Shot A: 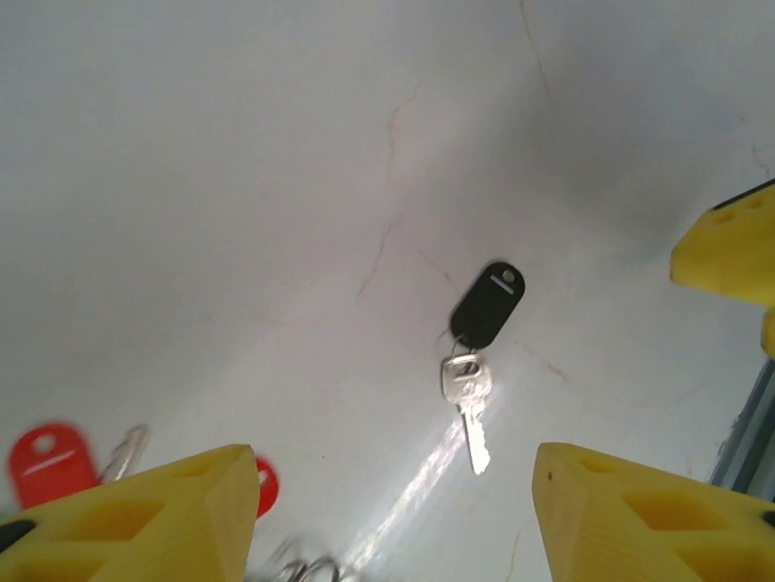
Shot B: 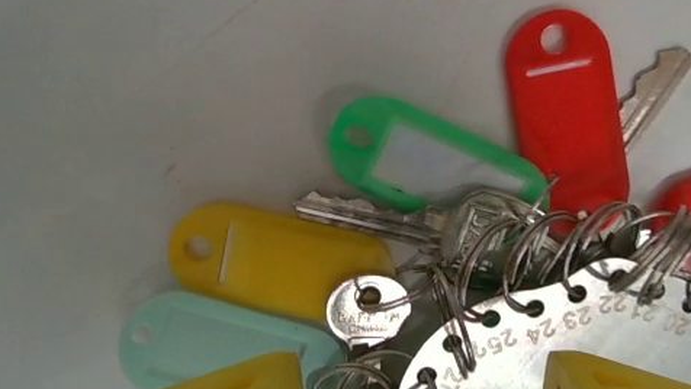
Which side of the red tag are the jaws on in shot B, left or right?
left

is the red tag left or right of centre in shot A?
left

